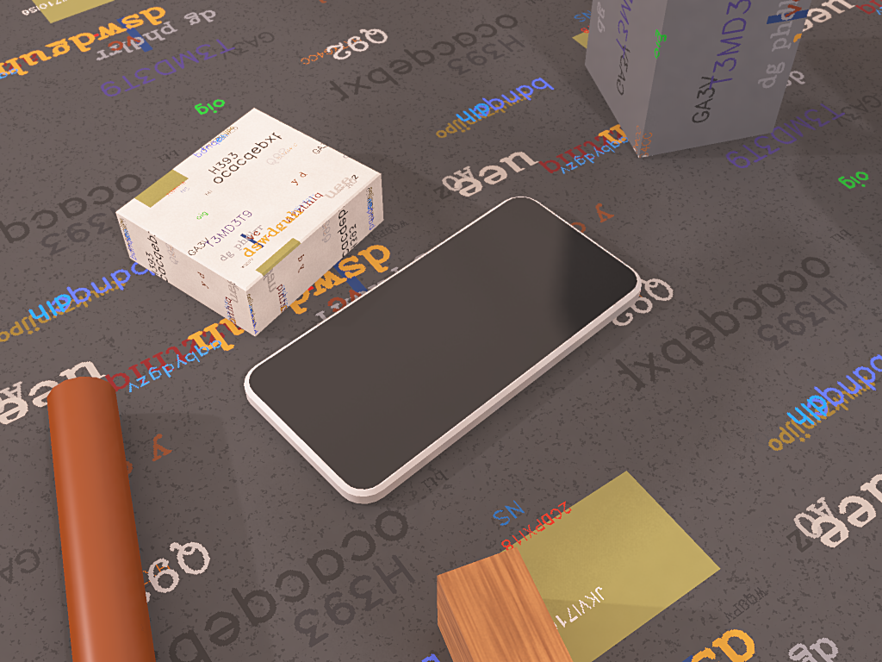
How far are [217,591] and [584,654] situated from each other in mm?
125

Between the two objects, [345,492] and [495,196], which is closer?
[345,492]

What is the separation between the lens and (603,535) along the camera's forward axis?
1.286 ft

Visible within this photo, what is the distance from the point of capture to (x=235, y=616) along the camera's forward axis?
14.66 inches

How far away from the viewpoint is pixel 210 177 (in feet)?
1.535

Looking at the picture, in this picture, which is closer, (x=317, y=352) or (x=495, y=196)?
(x=317, y=352)

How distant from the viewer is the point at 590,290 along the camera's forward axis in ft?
1.495

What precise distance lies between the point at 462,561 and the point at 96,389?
14.7cm

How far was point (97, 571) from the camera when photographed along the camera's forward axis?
35.5 centimetres

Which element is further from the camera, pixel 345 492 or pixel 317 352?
pixel 317 352

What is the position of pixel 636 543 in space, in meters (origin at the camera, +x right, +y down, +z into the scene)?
(0.069, 0.075, 0.390)

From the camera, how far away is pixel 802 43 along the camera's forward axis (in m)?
0.577

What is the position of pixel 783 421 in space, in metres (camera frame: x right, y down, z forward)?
(0.131, 0.034, 0.424)

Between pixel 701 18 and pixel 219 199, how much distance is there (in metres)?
0.215

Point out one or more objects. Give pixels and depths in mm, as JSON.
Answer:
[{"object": "box", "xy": [252, 219], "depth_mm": 452}]

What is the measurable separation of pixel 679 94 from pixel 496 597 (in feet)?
0.849

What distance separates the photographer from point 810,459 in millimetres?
413

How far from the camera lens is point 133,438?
1.373 ft
